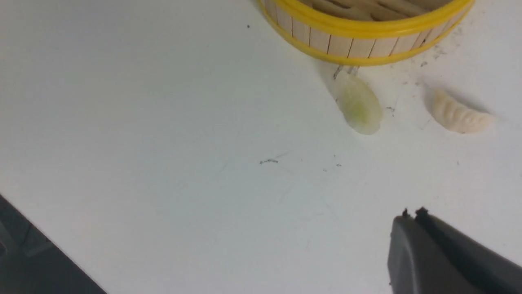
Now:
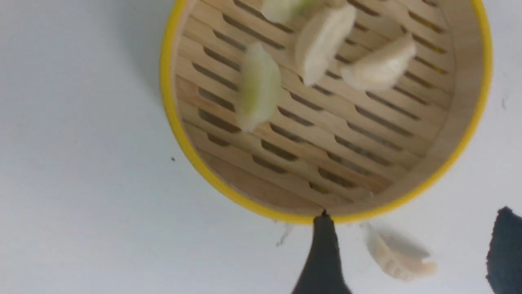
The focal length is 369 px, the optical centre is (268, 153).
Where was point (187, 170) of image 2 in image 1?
[259, 36]
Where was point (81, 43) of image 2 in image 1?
out of view
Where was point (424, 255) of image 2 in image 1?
[485, 112]
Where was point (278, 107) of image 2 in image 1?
out of view
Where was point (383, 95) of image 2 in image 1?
out of view
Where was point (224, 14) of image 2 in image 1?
out of view
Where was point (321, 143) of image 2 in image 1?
out of view
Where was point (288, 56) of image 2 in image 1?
out of view
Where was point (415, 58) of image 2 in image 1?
out of view
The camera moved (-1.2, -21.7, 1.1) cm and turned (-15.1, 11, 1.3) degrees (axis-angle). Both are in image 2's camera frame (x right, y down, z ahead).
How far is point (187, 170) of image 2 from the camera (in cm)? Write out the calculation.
In image 1: (259, 36)
Lens distortion: small
With the camera's turn undone = (259, 36) rotated by (15.1, -11, -1.3) degrees = (176, -88)
Disparity in y = -88 - 170 = -258 px
Pixels from centre = -88 - 153 = -241 px
Depth = (focal length × move down - pixels from centre × move ahead) / disparity = (369 × (-21.7) - (-241) × 1.1) / (-258) = (-8007.3 - (-265.1)) / (-258) = -7742.2 / (-258) = 30.0 cm
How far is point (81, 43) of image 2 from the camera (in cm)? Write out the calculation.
In image 1: out of view, so can't triangulate
Estimated depth ≈ 28.8 cm
